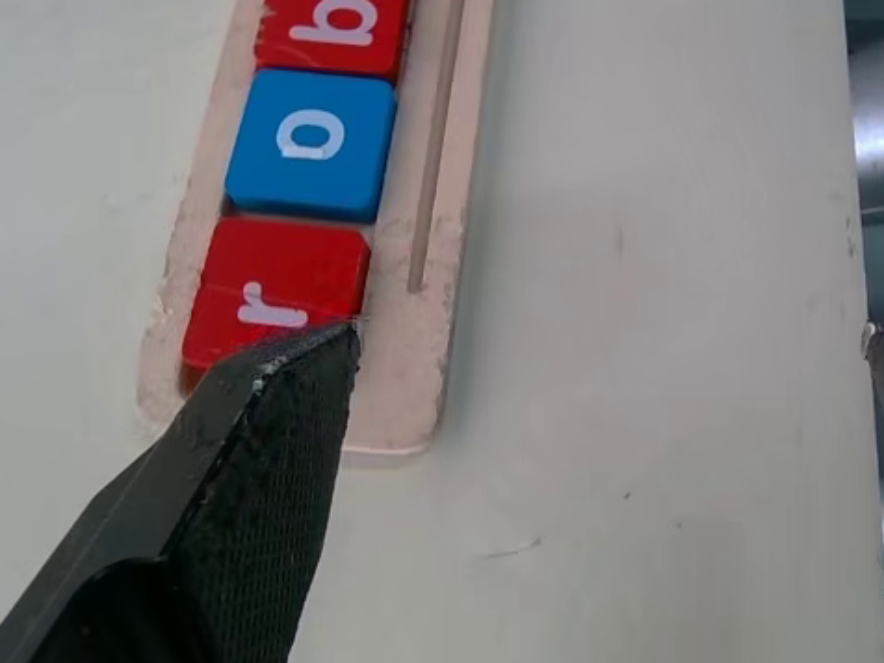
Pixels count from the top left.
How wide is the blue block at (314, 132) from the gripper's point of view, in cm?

3.2 cm

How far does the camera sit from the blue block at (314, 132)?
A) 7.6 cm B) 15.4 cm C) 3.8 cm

B

